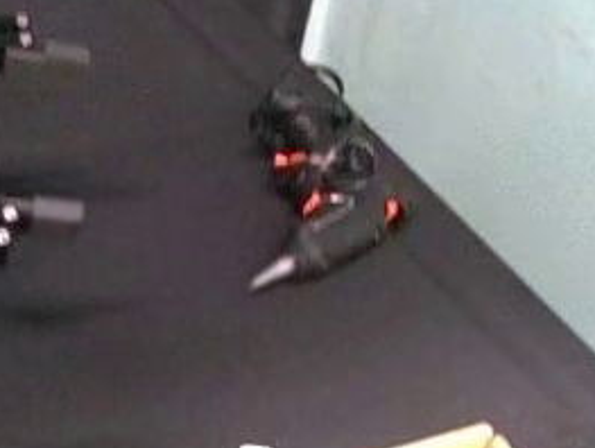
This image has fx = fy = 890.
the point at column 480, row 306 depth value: 18.9 in
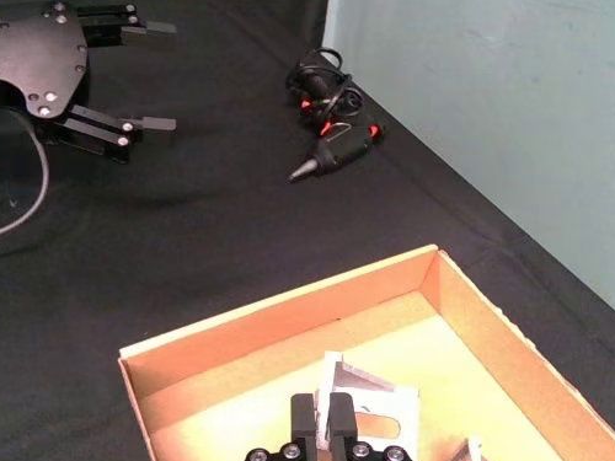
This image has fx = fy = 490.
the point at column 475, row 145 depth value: 30.9 in
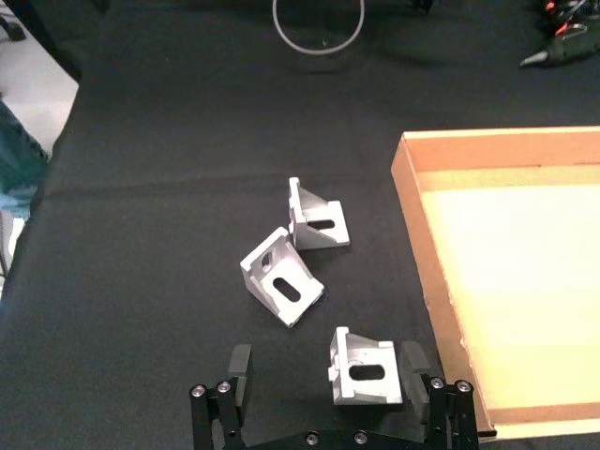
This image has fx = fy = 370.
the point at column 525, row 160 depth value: 12.1 in
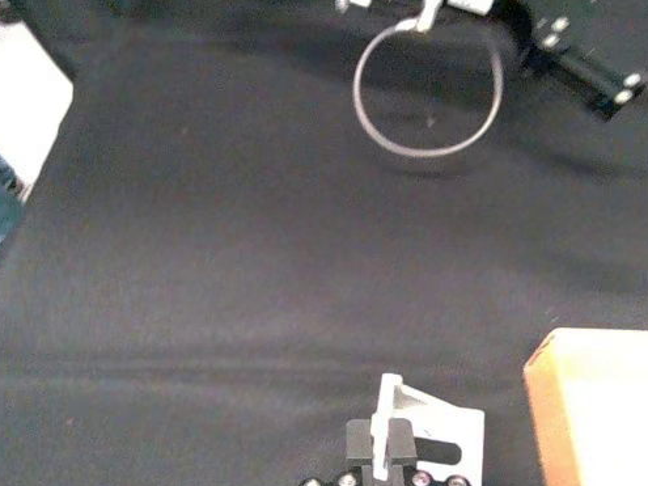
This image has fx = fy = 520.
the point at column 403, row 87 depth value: 14.5 in
